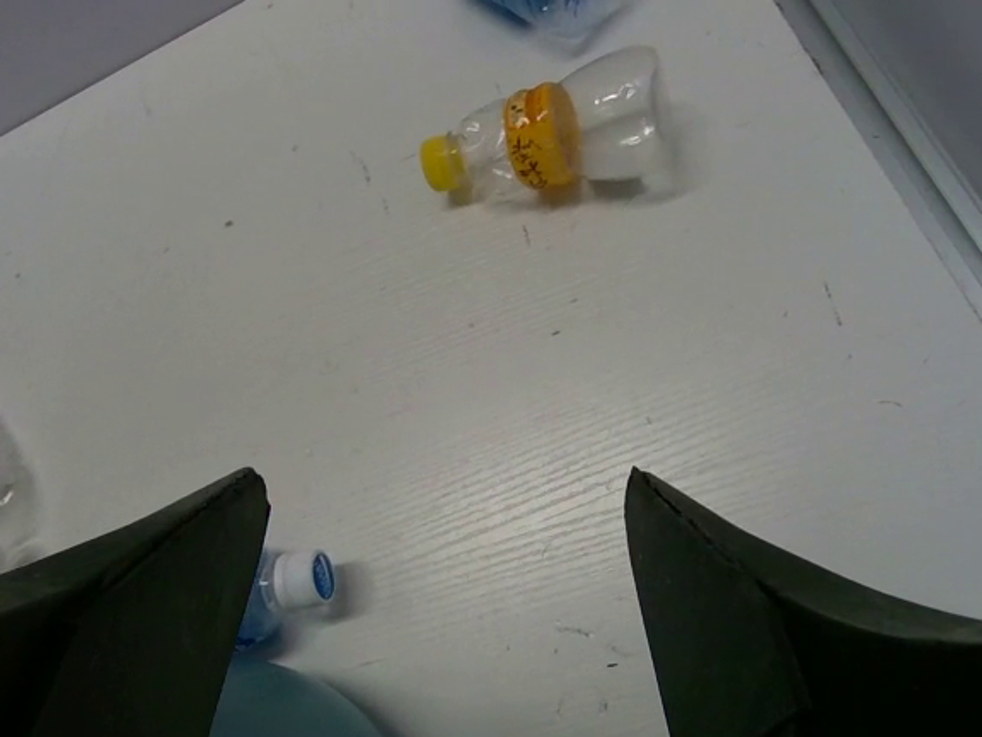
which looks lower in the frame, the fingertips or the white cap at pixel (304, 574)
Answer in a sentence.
In the frame, the white cap at pixel (304, 574) appears lower than the fingertips.
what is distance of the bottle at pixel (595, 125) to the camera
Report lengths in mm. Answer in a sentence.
The depth is 371 millimetres.
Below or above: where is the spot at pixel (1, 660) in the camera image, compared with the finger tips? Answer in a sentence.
The spot at pixel (1, 660) appears below the finger tips in the camera image.
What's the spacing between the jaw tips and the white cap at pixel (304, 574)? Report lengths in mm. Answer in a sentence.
It's 222 millimetres.
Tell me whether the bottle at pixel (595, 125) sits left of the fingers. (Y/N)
N
